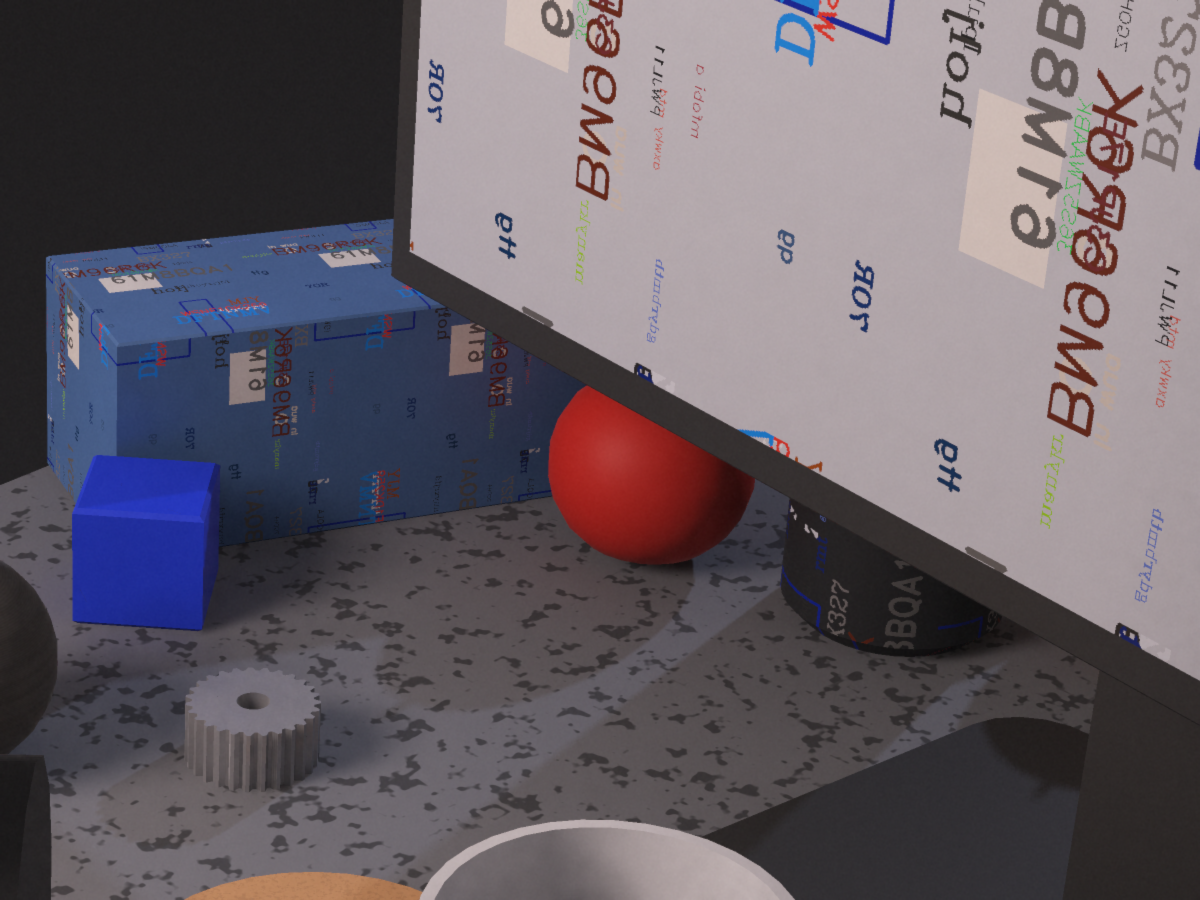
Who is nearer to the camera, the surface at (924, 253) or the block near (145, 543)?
The surface at (924, 253)
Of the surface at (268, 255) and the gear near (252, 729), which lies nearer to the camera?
The gear near (252, 729)
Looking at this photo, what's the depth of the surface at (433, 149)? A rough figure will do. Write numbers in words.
Thirty-five inches
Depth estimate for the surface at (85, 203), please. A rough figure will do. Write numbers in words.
One hundred thirty-one inches
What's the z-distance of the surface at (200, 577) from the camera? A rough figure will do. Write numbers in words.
Thirty-five inches
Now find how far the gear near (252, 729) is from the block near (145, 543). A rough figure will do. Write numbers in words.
Four inches
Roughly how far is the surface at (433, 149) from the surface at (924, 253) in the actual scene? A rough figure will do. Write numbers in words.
Eight inches
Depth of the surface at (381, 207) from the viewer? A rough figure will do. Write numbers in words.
One hundred thirty-three inches
